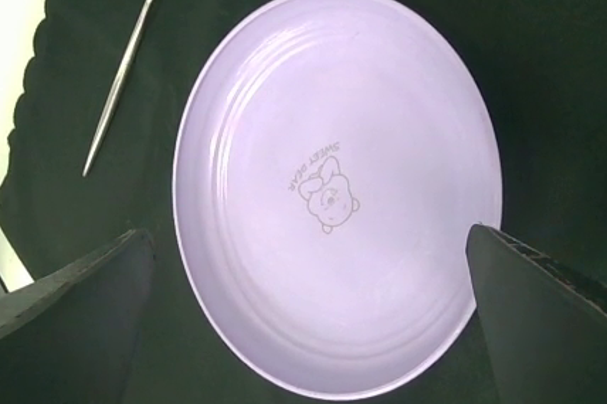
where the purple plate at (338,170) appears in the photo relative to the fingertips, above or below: above
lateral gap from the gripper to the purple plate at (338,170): 1.4 centimetres right
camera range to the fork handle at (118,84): 40.9 centimetres
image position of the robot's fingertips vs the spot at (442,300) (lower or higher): higher
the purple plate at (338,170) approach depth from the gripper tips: 10.2 centimetres
